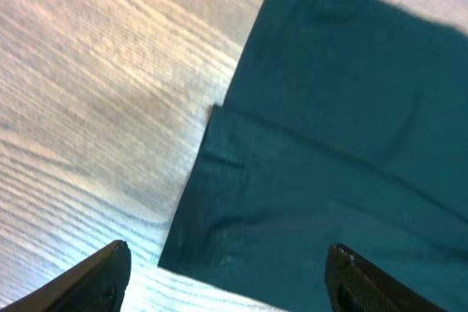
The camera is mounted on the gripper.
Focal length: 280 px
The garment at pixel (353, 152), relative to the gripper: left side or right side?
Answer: Right, as far as I can tell.
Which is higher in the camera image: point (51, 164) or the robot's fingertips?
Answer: In the camera image, point (51, 164) appears higher than the robot's fingertips.
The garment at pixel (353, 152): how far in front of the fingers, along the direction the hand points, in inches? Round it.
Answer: 7in from the fingertips.
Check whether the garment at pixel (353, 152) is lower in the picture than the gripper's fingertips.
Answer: No.
